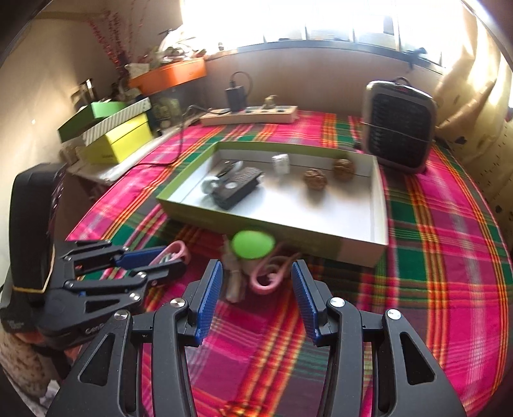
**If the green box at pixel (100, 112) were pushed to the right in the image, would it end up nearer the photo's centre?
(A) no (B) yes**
B

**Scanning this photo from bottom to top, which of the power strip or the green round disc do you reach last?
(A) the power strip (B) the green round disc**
A

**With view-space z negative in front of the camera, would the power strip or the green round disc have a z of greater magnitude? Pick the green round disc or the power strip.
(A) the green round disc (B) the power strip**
B

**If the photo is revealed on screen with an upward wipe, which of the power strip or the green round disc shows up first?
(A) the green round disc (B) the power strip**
A

